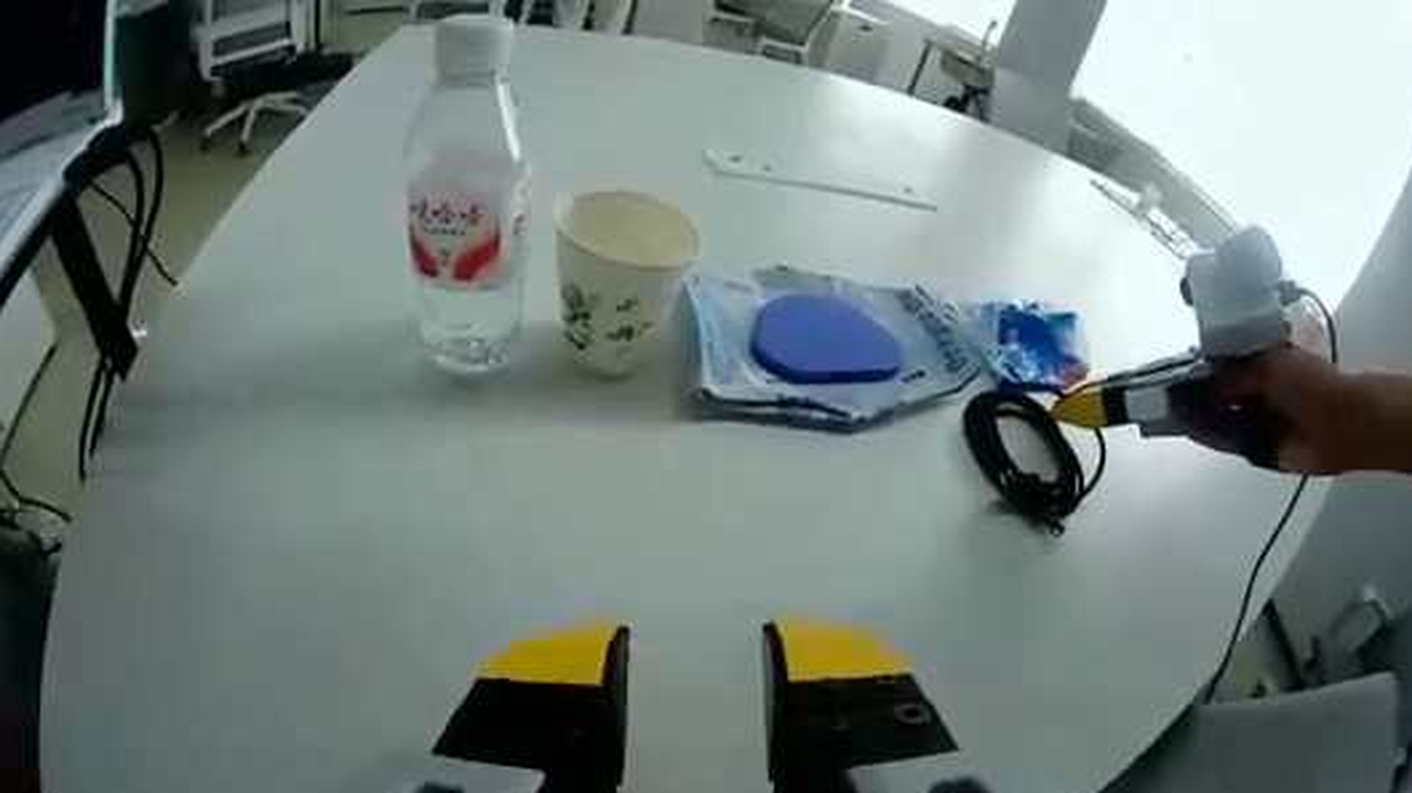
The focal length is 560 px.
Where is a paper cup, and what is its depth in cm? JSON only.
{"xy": [617, 276], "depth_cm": 25.0}
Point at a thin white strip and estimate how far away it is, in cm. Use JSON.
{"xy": [820, 174], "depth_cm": 58.5}
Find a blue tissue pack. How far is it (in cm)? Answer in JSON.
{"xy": [1028, 337], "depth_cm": 41.9}
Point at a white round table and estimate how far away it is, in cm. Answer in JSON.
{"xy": [361, 519], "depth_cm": 20.9}
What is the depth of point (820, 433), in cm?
31.0
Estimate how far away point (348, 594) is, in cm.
18.5
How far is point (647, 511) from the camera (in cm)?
25.1
